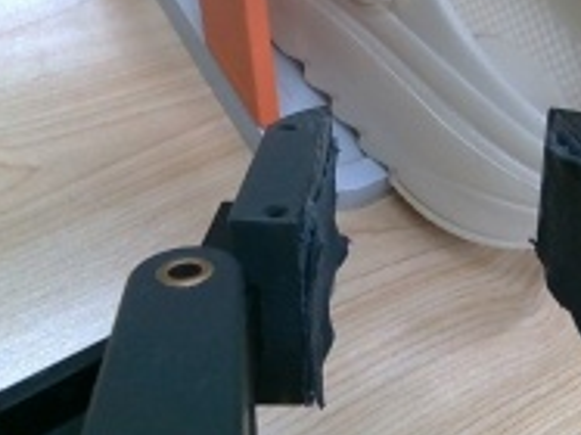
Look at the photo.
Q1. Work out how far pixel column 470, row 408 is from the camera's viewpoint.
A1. Close to 19.8cm.

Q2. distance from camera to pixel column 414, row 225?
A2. Its depth is about 22.3cm.

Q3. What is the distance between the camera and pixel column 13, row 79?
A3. 21.5cm from the camera.

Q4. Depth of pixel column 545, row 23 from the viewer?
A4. Maybe 21.7cm.

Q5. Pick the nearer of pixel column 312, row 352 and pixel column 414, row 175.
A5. Looks like pixel column 312, row 352.

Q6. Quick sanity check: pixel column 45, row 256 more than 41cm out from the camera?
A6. no

